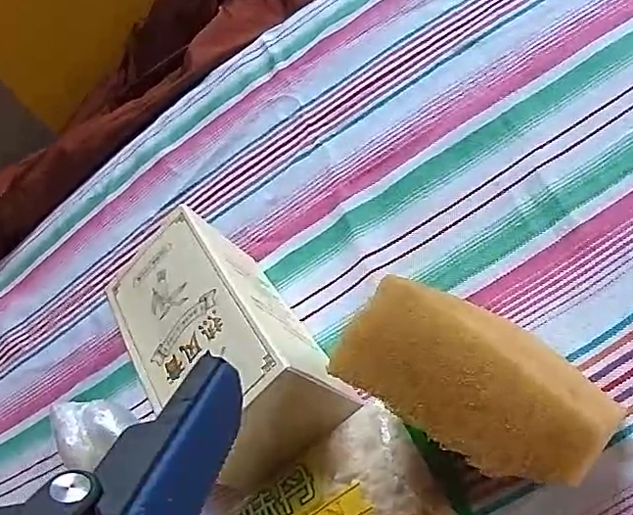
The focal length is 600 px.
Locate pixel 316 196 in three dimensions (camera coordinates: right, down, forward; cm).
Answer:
(0.0, -2.7, 27.1)

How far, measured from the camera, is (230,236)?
29.2 cm

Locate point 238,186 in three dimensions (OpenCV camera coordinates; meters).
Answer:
(-0.040, -0.035, 0.305)

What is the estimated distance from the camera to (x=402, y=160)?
0.25 meters

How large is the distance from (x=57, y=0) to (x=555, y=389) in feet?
2.87

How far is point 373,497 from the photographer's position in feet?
0.56

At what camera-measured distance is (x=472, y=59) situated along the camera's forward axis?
0.26 metres

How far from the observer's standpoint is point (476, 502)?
0.572ft

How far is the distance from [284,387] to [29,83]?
853 mm

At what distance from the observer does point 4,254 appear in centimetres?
43.4

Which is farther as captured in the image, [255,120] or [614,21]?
[255,120]

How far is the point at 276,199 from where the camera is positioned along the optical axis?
286mm

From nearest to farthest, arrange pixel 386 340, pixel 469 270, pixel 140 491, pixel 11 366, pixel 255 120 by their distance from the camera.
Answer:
pixel 140 491
pixel 386 340
pixel 469 270
pixel 255 120
pixel 11 366

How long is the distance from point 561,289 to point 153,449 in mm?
147

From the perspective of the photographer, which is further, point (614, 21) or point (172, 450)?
point (614, 21)

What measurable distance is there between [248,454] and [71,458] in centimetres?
9.6

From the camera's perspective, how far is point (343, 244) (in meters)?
0.25
